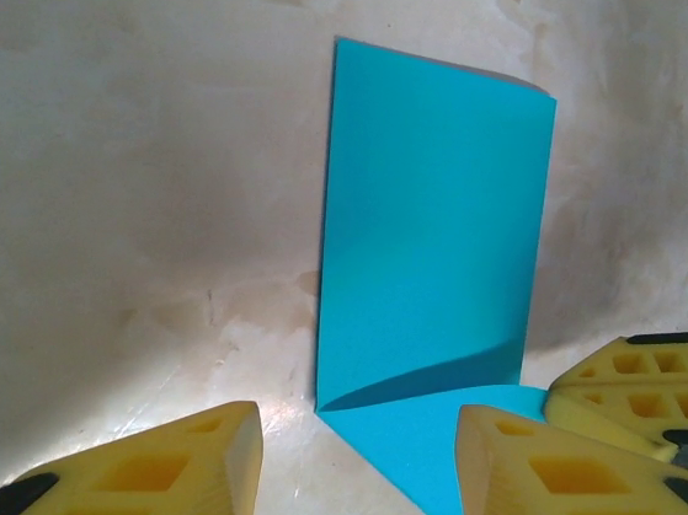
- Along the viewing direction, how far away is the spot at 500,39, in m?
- Around 0.155 metres.
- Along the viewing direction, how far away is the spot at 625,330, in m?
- Around 0.257 metres.
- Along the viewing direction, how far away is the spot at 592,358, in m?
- Around 0.172 metres.
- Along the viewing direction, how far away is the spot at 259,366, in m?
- Around 0.123 metres.
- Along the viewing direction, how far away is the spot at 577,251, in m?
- Around 0.210 metres.
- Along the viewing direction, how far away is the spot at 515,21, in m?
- Around 0.158 metres.
